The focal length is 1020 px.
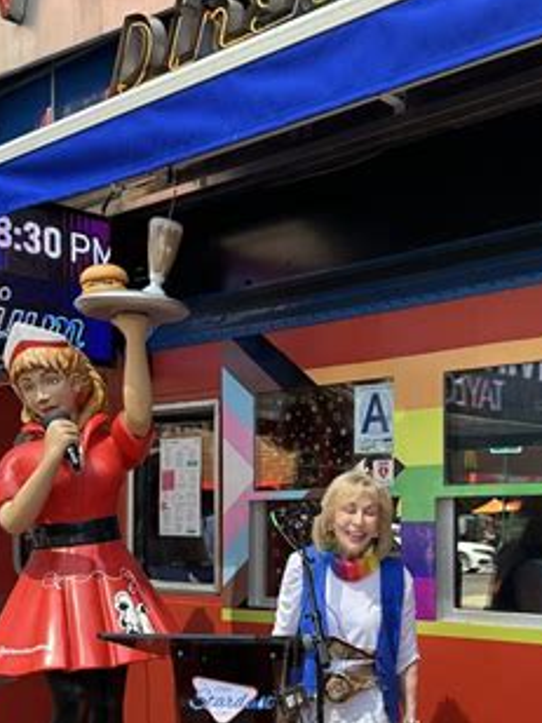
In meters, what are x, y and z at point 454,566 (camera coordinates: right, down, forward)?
(0.76, 0.85, 4.11)

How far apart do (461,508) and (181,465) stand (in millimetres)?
1792

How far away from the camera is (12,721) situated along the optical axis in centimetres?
552

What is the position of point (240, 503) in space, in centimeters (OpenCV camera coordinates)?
(-15, 70, 498)

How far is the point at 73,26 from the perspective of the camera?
6.41 meters

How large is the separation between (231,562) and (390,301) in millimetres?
1532

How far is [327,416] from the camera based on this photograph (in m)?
4.67

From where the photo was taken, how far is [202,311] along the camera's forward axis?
5.35 meters

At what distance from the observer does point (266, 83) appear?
133 inches

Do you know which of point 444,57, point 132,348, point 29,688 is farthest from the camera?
point 29,688

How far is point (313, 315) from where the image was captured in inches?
187

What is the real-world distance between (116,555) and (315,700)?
132 cm

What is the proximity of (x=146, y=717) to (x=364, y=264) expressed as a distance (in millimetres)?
2661

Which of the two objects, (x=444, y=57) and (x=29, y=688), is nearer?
(x=444, y=57)

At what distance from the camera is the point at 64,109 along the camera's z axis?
6.61 meters

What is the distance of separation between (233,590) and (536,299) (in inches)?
82.7

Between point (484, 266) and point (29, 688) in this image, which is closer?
point (484, 266)

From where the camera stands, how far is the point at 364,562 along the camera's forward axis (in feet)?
11.0

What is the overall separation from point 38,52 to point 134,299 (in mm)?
3320

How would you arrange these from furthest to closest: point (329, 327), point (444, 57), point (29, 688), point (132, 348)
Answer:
point (29, 688) → point (329, 327) → point (132, 348) → point (444, 57)

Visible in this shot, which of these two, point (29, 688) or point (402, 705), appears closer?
point (402, 705)

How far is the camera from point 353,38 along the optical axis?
10.3 ft

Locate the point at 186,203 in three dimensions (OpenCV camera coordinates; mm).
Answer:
(-409, -773, 5312)
